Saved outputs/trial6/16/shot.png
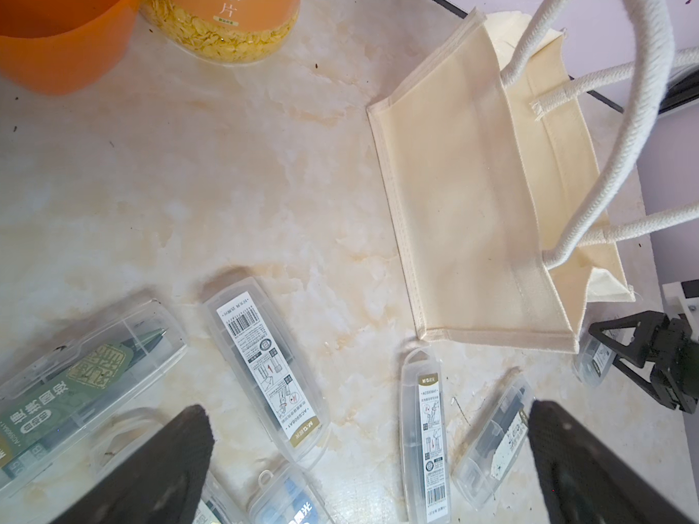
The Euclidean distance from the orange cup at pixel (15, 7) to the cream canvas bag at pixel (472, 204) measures 34.5 cm.
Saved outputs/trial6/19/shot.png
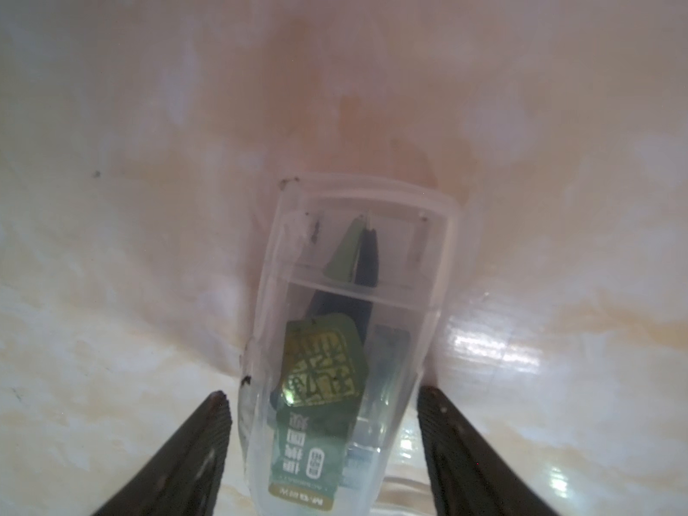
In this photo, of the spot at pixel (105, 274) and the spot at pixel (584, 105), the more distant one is the spot at pixel (105, 274).
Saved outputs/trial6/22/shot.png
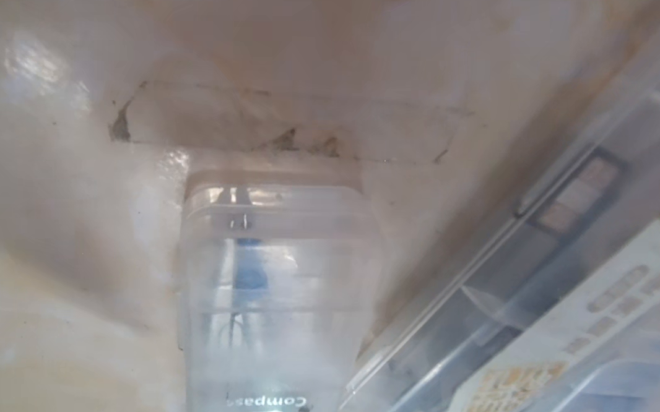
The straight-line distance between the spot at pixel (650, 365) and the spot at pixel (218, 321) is 13.0 cm.
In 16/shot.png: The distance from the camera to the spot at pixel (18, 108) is 22.6 cm.
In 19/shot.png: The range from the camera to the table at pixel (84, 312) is 9.6 cm.
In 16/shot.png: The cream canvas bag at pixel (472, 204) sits 26.2 cm from the camera.
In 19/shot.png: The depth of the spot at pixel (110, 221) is 8.1 cm.
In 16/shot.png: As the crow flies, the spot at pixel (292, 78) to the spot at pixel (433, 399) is 31.2 cm.
